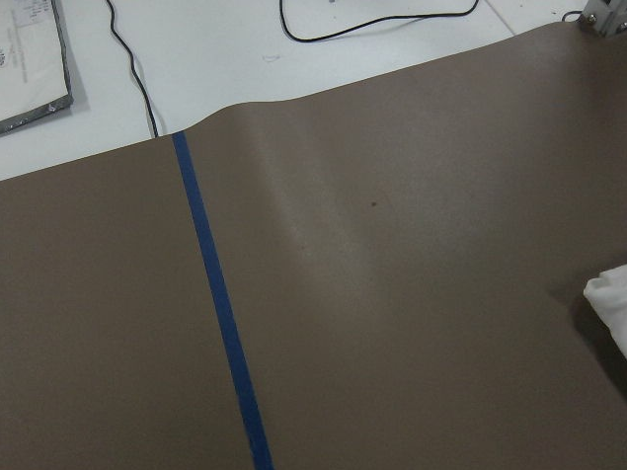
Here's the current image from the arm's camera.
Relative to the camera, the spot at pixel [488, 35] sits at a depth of 22.1 inches.
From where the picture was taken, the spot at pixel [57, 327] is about 11.5 inches away.
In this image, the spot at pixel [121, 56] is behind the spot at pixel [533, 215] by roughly 9.6 inches.
